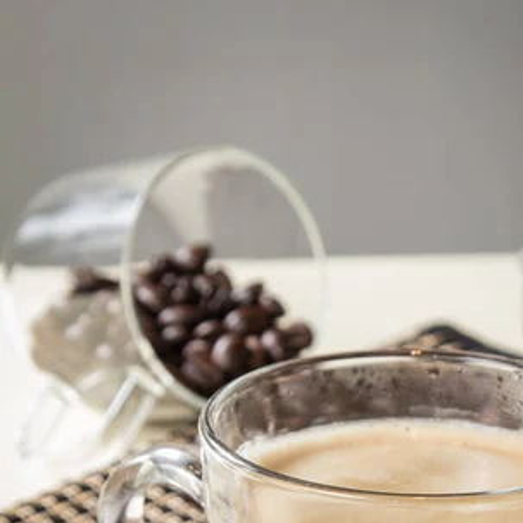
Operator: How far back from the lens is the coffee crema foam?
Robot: Around 40.4 centimetres
